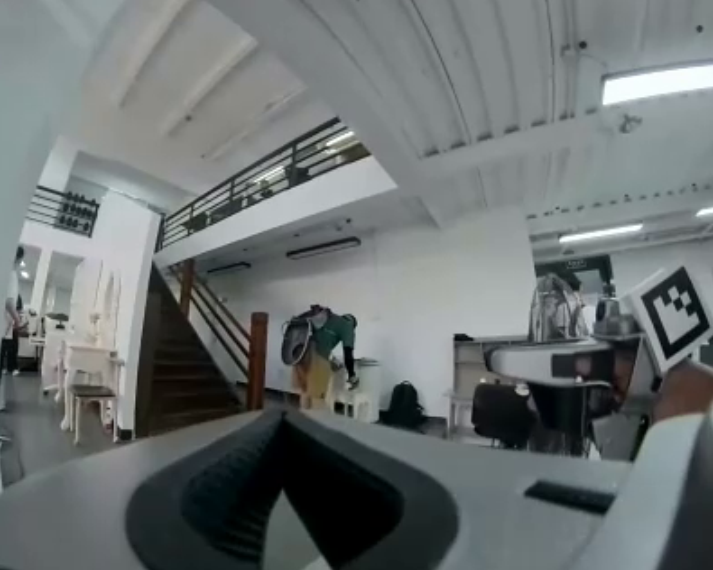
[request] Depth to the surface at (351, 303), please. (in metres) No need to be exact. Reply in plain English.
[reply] 3.9 meters or so.
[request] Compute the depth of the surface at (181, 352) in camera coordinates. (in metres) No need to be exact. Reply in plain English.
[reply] The depth is 2.9 meters.
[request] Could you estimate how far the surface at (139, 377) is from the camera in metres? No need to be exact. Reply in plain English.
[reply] Estimated at 1.7 meters.
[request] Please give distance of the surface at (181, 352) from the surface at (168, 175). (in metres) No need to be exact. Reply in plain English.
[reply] Estimated: 4.5 meters.
